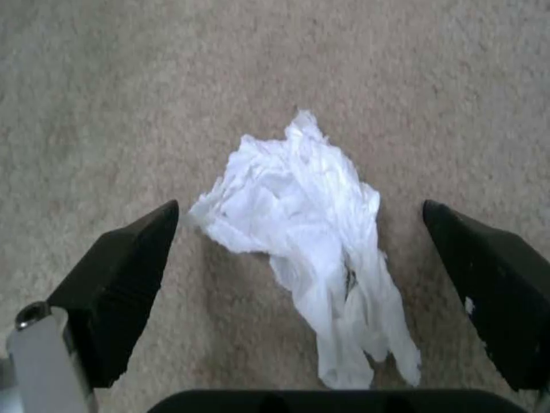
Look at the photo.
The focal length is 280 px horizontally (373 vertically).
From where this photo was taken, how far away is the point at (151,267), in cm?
10.1cm
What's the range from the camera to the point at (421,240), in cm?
12.1cm
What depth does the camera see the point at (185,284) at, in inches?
5.2in
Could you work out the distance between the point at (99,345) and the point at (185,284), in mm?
60mm
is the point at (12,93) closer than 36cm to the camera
Yes
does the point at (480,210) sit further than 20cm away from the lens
No
